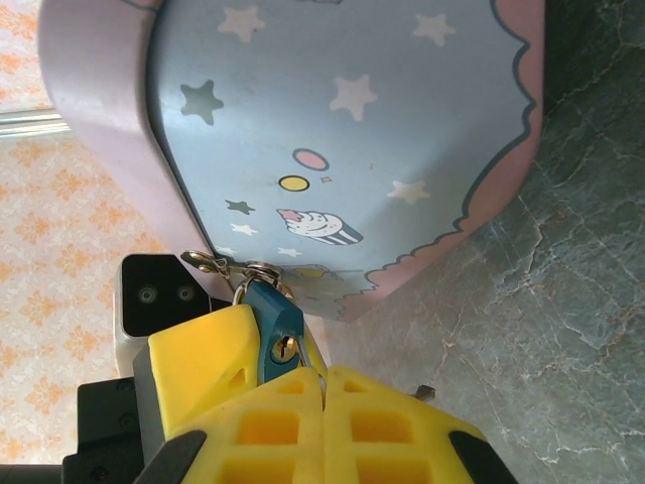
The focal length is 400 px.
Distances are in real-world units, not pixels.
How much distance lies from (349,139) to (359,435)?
0.171 feet

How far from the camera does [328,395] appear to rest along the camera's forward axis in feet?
0.248

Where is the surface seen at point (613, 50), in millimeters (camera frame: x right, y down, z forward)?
(72, -47, 97)

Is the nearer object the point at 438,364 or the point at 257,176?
the point at 257,176

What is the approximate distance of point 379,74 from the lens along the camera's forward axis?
5.7 cm

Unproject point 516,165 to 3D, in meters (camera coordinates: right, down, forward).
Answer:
(0.032, -0.012, 0.067)

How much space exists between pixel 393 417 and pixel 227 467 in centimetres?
3.0

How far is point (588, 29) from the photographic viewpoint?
103 millimetres

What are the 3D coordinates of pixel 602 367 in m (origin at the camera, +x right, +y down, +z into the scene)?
(0.083, 0.039, 0.117)

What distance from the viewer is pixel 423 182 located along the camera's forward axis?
0.228 ft

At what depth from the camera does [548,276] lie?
13.2 cm

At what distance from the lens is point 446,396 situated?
0.227 metres

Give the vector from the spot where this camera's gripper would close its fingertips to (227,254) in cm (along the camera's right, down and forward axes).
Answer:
(-2.9, -3.1, 2.2)

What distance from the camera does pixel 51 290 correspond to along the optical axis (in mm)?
669

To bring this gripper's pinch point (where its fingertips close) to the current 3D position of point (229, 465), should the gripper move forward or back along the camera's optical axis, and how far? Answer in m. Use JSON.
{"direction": "back", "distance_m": 0.035}

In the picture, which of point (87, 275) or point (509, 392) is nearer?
point (509, 392)

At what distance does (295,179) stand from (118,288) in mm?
150

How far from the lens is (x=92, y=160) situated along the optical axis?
0.724m

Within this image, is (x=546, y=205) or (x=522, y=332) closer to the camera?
(x=546, y=205)

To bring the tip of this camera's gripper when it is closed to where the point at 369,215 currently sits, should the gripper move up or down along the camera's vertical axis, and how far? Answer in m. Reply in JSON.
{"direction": "up", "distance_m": 0.040}

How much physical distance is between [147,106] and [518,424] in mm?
177

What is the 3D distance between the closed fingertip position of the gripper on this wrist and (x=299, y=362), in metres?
0.024

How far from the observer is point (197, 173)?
7.5 cm

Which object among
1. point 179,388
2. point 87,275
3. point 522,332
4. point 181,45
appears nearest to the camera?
point 181,45

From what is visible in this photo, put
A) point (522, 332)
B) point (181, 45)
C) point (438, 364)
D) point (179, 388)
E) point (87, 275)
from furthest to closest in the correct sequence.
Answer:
point (87, 275)
point (438, 364)
point (522, 332)
point (179, 388)
point (181, 45)

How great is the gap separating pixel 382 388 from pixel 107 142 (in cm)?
7.0

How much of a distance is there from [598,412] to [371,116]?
0.122 m
